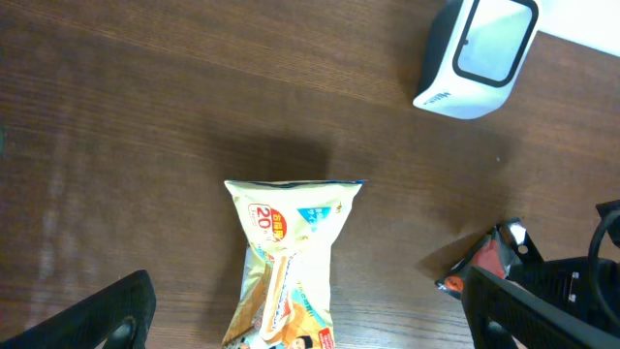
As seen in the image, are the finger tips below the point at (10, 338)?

no

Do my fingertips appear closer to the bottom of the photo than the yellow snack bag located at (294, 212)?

yes

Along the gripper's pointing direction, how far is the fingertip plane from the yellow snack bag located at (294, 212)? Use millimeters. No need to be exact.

170 millimetres

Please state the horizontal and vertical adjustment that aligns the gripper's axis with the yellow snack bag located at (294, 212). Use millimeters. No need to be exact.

15 millimetres to the left / 84 millimetres down

